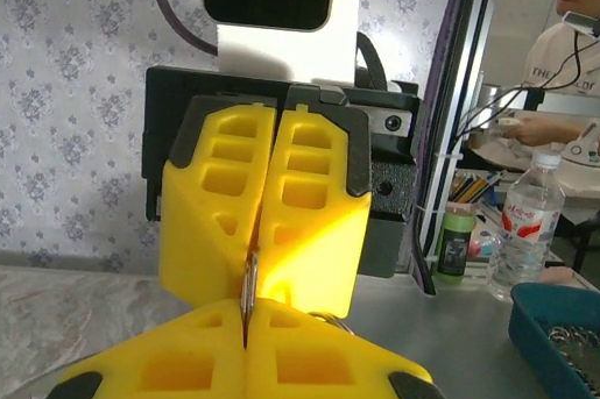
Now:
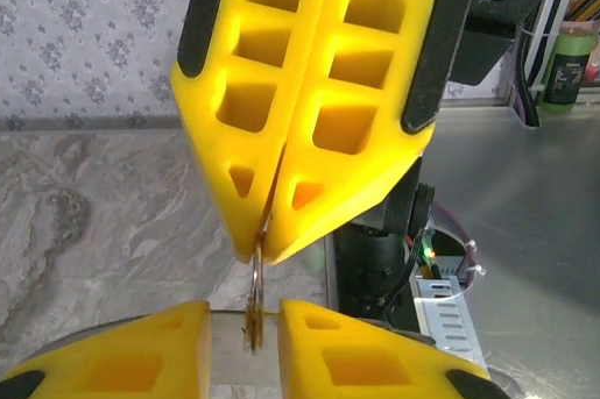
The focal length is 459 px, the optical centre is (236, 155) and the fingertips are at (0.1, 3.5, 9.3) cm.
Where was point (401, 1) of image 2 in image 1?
[327, 136]
